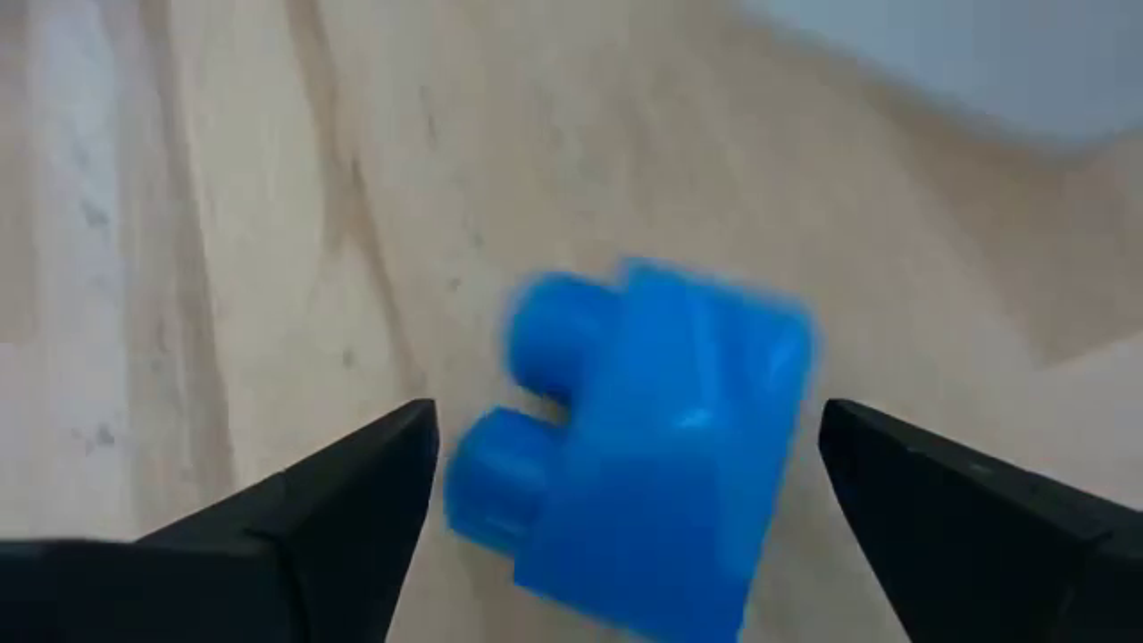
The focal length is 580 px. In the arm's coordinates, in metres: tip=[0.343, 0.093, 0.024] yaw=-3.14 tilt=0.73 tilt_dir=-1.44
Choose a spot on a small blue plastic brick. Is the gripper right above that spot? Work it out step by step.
Small blue plastic brick: pixel (620, 499)
Spot straight below the gripper: (631, 423)
Offset right in the picture ≈ -0.002 m
Offset up in the picture ≈ -0.014 m
Picture right, in the arm's axes = (cos(yaw), sin(yaw)) = (cos(-3.14), sin(-3.14)) = (-1.000, -0.002)
Picture up, in the arm's axes = (-sin(yaw), cos(yaw)) = (0.002, -1.000)
Move = offset right × picture right + offset up × picture up = -0.002 × (-1.000, -0.002) + (-0.014) × (0.002, -1.000) = (0.002, 0.014) m
Goal = tip + move = (0.343, 0.093) + (0.002, 0.014) = (0.345, 0.107) m
Length of the move = √(0.002² + 0.014²) = 0.014 m
Lined up (within 0.02 m)? 0.014 < 0.02, so yes
